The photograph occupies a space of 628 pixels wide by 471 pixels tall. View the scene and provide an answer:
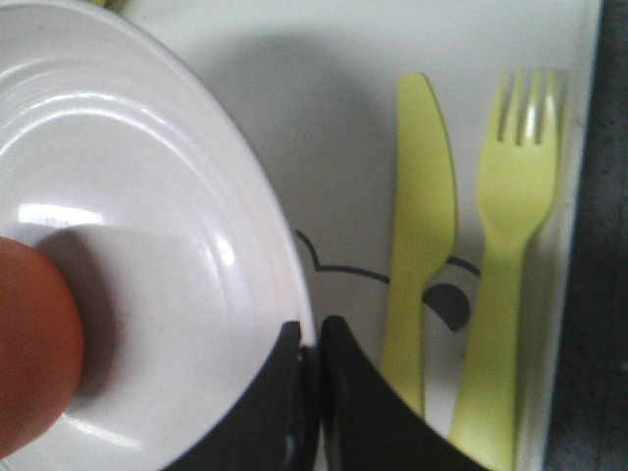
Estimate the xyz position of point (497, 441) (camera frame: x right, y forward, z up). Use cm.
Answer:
(5.9, 15.3, -6.8)

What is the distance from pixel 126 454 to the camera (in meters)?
0.163

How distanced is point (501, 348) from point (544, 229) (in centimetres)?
4.1

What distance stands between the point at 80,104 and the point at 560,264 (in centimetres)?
16.1

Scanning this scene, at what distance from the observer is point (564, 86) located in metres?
0.162

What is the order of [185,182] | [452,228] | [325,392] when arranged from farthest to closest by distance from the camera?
1. [452,228]
2. [185,182]
3. [325,392]

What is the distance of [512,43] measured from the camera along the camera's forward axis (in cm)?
17.4

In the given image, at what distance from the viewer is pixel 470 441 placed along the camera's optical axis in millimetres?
157

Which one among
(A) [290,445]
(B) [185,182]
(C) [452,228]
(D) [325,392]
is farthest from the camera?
(C) [452,228]

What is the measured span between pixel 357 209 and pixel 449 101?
53mm

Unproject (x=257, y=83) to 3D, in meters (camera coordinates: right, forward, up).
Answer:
(-0.024, 0.220, 0.064)

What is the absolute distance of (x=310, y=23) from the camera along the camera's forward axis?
0.214 meters

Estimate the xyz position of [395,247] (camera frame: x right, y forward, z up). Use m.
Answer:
(0.032, 0.180, -0.009)

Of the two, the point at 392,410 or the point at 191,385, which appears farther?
the point at 191,385

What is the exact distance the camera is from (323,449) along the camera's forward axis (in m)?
0.118

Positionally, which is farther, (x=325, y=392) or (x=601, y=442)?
(x=601, y=442)

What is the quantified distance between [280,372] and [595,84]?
0.149 meters

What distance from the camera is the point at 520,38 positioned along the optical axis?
0.173 meters

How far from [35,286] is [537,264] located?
15.9 cm

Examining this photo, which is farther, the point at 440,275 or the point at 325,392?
the point at 440,275

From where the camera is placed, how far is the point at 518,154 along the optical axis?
16.4 centimetres

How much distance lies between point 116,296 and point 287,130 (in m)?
0.098

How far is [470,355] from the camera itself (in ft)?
0.531
